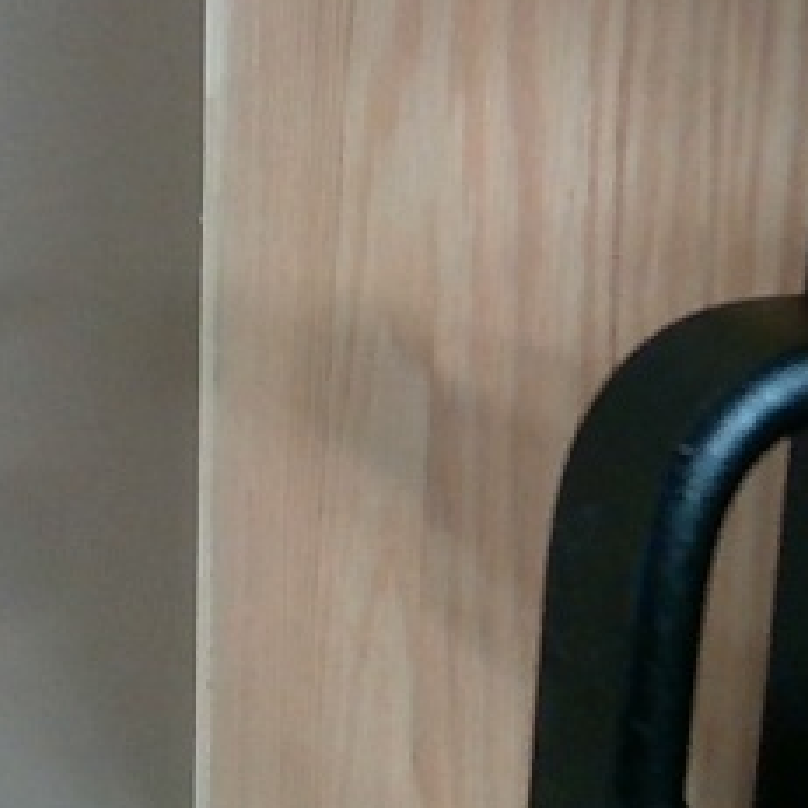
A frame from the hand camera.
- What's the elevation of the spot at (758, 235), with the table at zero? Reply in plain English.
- It's 23.3 cm up.
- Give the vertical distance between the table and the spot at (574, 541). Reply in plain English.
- Its height is 25.4 cm.
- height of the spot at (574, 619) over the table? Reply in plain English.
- It's 25.6 cm up.
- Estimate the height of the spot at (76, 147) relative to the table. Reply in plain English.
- Its height is 0.0 cm.
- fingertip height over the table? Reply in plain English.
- The drop is 20.3 cm.
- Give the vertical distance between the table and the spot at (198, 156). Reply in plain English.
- Its height is 0.0 cm.
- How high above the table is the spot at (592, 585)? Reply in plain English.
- It's 25.8 cm up.
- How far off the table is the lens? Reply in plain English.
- It's 35.0 cm up.
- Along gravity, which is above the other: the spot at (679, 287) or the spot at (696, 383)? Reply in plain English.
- It's the spot at (696, 383).
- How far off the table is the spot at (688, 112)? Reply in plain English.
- It's 21.9 cm up.
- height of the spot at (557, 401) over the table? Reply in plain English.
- Its height is 19.5 cm.
